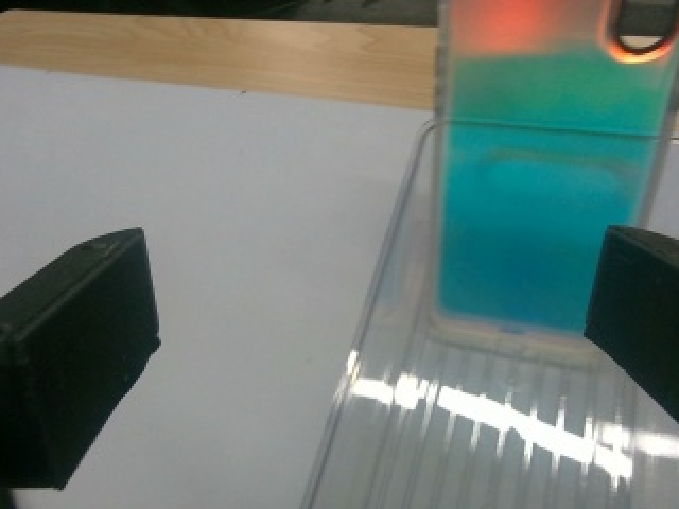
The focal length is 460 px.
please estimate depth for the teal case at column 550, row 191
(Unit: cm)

16.4 centimetres.

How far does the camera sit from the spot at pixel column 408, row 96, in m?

0.312 metres.

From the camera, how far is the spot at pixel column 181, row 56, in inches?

15.8 inches.

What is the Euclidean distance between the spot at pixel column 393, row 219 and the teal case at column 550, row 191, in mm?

87 millimetres.

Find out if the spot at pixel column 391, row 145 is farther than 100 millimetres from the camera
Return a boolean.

True

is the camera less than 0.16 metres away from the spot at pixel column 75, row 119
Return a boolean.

False

